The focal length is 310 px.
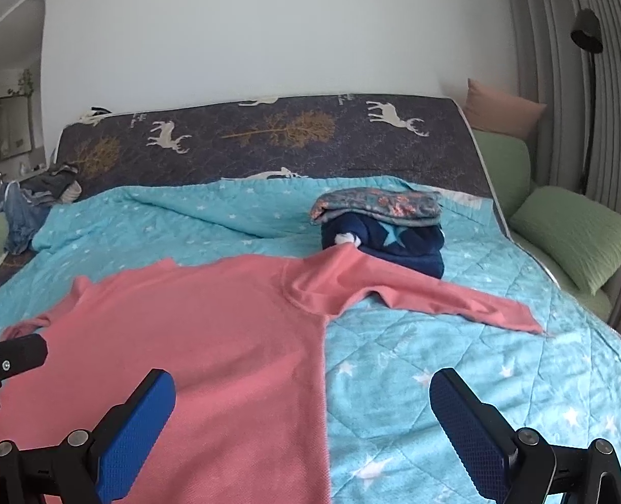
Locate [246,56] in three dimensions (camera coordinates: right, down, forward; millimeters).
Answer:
(-291, -926, 1238)

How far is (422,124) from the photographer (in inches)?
45.90

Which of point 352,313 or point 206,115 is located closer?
point 352,313

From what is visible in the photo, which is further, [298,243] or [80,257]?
[80,257]

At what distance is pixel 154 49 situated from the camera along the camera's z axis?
1173 mm

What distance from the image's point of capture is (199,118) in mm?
1227

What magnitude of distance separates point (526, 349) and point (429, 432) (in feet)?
0.68

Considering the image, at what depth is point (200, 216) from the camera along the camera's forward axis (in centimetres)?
87.2

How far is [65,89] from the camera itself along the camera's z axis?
1.17 m

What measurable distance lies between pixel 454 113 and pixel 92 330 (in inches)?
57.81

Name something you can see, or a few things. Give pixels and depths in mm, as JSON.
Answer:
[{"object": "turquoise quilt", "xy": [479, 382], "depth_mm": 260}]

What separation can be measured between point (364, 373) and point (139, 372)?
0.732 ft

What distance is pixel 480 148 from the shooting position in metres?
1.13

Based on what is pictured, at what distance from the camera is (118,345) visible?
296 millimetres

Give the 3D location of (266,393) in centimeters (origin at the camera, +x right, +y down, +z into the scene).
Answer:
(-3.7, 12.0, 24.5)

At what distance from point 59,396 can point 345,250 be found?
0.40 metres

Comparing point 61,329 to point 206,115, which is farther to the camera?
point 206,115

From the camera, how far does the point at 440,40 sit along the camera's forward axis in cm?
120.7
